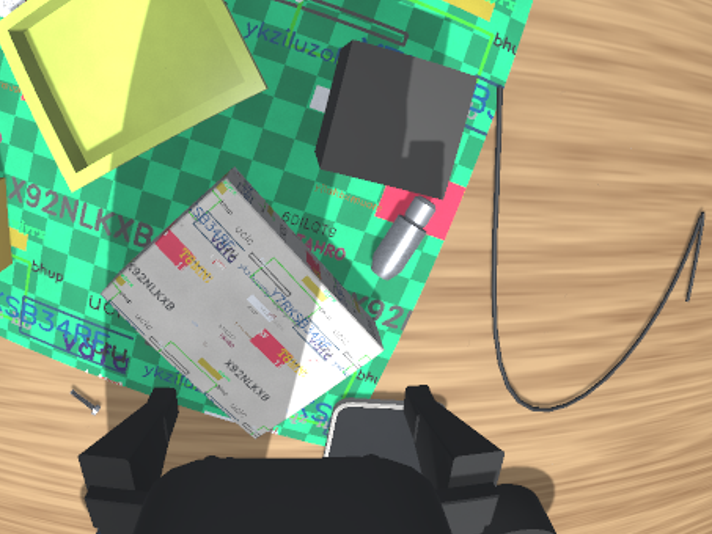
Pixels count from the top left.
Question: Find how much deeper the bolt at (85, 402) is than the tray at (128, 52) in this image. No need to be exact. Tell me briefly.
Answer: Depth difference is 3 inches.

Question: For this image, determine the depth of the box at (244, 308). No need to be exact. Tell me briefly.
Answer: Roughly 9 inches.

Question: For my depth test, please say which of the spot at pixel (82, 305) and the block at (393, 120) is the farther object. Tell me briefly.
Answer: the spot at pixel (82, 305)

